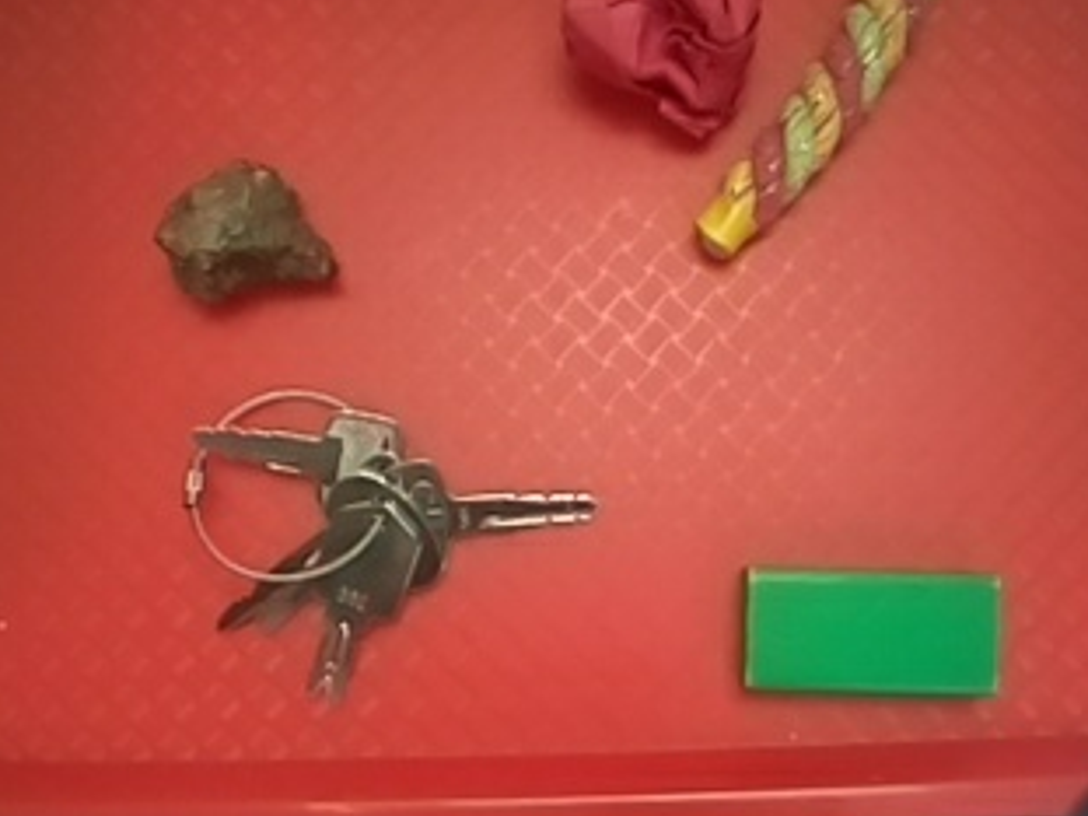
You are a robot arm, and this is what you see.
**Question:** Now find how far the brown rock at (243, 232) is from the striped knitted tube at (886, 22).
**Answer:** approximately 164 millimeters

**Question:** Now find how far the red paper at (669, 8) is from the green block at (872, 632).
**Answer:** approximately 153 millimeters

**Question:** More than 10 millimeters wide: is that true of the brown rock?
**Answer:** yes

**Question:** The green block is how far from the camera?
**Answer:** approximately 277 millimeters

